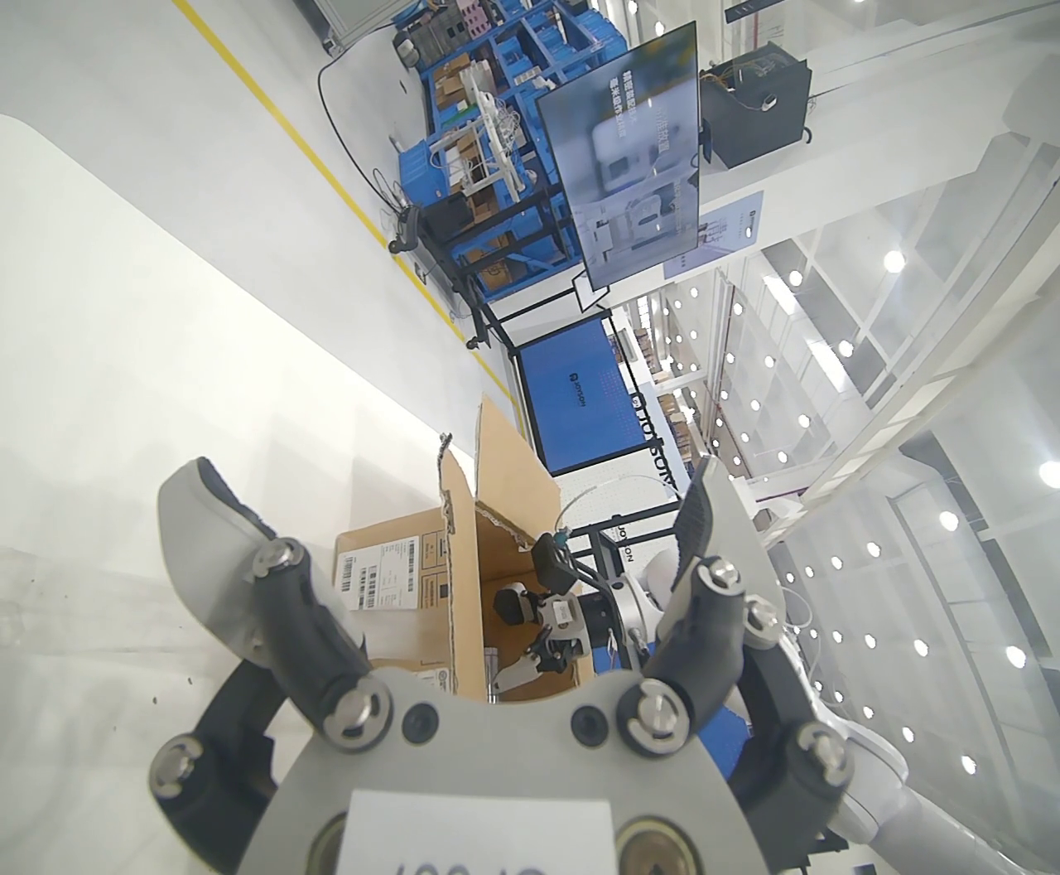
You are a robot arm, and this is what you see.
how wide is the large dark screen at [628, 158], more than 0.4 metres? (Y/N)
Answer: Y
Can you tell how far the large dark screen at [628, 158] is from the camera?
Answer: Roughly 2.19 metres
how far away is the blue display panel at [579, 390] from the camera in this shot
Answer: Roughly 3.79 metres
